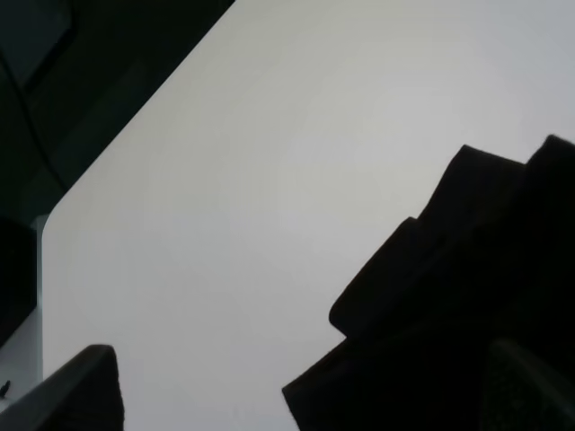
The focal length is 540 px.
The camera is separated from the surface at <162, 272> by 0.383 m.
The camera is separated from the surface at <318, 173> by 0.317 m.
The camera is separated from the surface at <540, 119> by 0.238 m.
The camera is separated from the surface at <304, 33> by 0.383 m.
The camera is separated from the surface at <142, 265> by 0.403 m.
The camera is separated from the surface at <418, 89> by 0.292 m.
